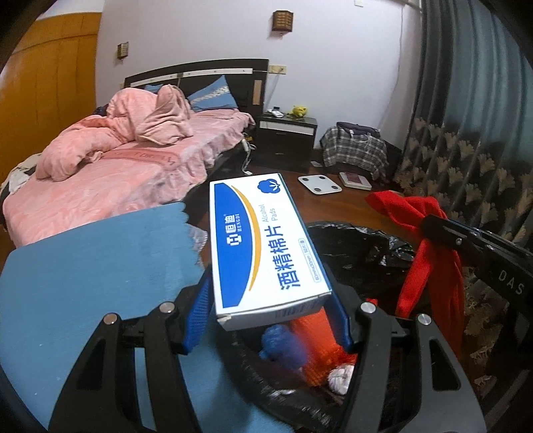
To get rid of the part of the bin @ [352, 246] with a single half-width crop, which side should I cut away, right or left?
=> right
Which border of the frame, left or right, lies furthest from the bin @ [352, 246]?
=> left
